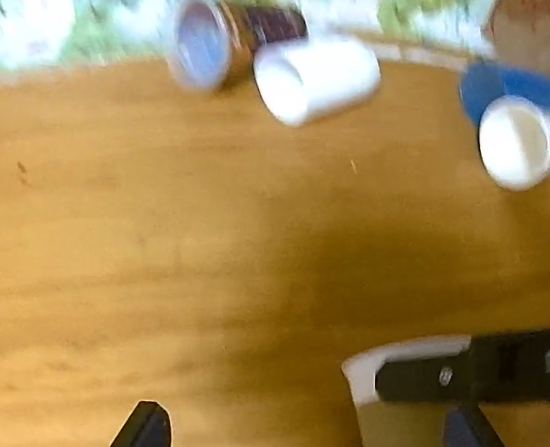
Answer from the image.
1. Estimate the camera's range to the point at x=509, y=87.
359 millimetres.
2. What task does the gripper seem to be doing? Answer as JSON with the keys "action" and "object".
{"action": "picking up or placing", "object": "cup"}
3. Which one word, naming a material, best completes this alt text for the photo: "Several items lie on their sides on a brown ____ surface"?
Wooden
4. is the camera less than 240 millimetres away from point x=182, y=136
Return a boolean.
False
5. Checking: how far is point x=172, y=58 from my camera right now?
384 millimetres.
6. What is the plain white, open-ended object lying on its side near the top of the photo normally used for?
Holding drinks
